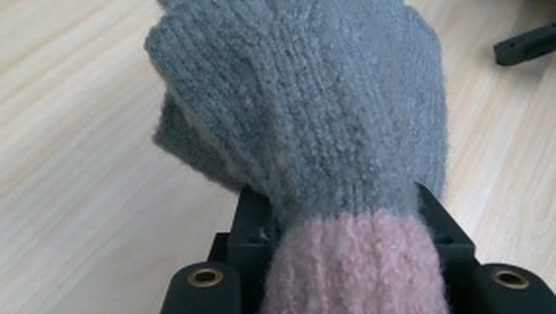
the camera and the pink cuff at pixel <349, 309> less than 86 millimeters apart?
yes
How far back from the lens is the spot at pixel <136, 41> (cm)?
Somewhere near 25.4 centimeters.
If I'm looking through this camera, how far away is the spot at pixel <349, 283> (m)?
Close to 0.067 meters.
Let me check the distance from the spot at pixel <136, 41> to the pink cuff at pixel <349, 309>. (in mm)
approx 231 millimeters
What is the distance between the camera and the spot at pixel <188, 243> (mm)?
That's 208 millimeters.
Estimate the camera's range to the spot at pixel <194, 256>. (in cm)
Estimated at 20.5 centimeters.
